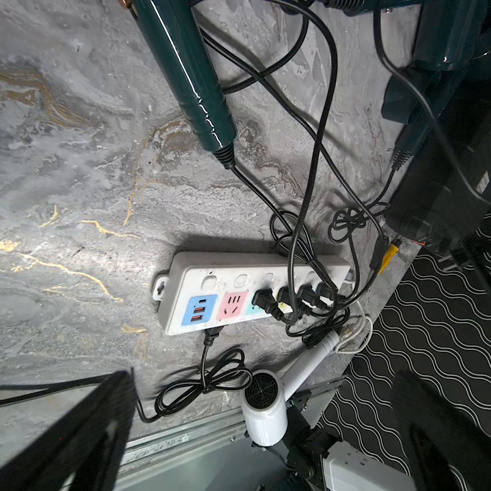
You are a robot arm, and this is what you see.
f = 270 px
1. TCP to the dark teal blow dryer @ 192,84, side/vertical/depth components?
48 millimeters to the left, 87 millimeters up, 142 millimeters forward
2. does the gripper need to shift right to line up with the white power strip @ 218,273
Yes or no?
No
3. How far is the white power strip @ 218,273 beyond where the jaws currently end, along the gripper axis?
168 millimeters
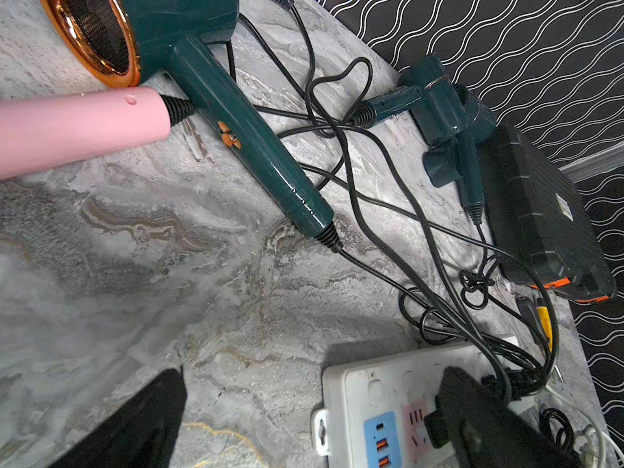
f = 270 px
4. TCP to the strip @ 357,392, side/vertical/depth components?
31 millimeters to the right, 100 millimeters down, 65 millimeters forward
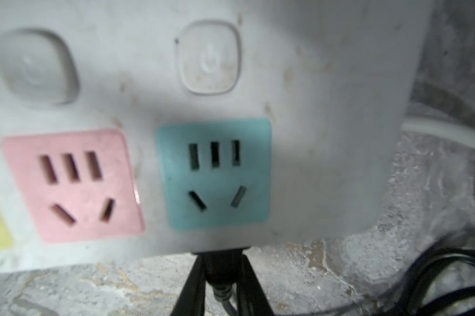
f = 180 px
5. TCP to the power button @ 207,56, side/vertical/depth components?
5 millimeters to the left, 89 millimeters up, 5 millimeters back
